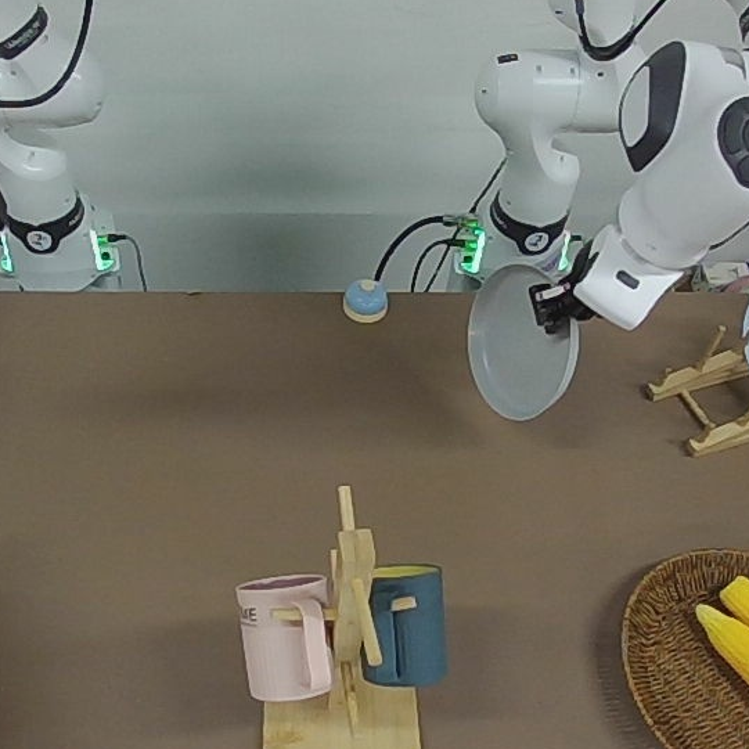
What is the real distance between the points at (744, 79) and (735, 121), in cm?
8.6
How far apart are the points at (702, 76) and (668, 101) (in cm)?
3.2
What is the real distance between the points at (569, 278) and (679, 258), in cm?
13.3
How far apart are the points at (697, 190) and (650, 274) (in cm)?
10.8
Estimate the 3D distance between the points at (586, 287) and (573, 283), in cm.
8.4
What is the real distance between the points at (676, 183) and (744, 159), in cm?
5.2
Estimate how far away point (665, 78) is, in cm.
71.1
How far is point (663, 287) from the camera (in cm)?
77.6
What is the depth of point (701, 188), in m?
0.67
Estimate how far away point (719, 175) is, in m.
0.65
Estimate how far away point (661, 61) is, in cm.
72.5
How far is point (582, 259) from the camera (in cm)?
84.2
